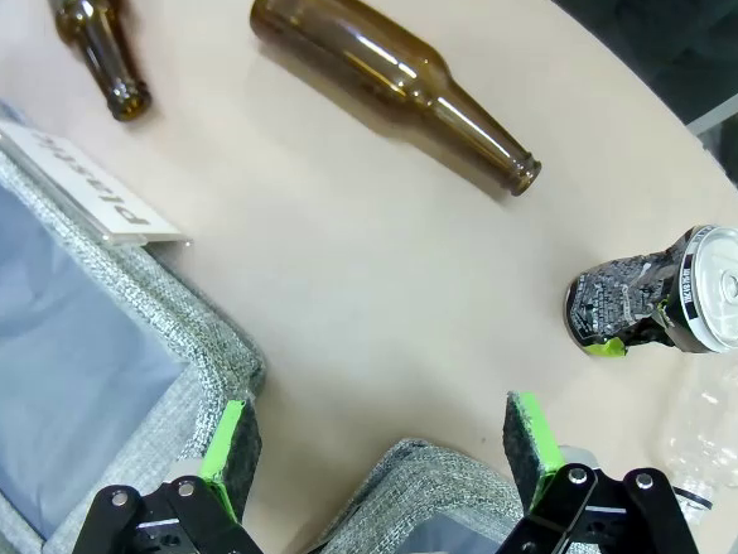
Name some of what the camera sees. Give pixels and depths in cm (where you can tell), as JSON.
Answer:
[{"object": "basket", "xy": [425, 473]}, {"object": "black can", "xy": [654, 302], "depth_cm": 18.6}]

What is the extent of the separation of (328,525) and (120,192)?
224mm

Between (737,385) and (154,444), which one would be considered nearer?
(154,444)

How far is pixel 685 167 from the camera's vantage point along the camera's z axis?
313mm

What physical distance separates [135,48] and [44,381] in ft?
0.740

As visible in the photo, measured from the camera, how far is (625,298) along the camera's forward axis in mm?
219

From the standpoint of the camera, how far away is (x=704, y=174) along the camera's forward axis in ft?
1.036

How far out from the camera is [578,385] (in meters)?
0.268

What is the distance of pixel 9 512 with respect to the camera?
193mm

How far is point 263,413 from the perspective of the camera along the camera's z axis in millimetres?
240

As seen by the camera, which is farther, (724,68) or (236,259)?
(724,68)

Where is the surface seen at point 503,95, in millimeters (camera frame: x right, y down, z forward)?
(94, -127, 292)

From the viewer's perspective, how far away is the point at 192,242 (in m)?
0.248

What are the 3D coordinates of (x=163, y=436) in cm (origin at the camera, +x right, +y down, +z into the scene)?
(-10.5, 8.1, 20.8)

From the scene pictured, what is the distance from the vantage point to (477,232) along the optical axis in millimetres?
273

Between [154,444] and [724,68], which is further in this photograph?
[724,68]

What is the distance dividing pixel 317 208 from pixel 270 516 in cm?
18.0

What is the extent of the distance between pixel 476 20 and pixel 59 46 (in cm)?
31.4
